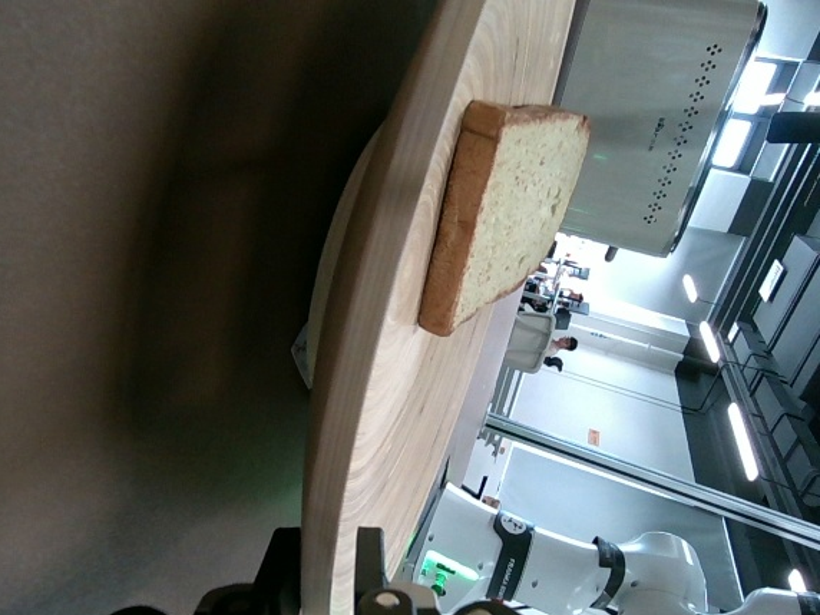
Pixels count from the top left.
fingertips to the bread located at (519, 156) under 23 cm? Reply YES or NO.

YES.

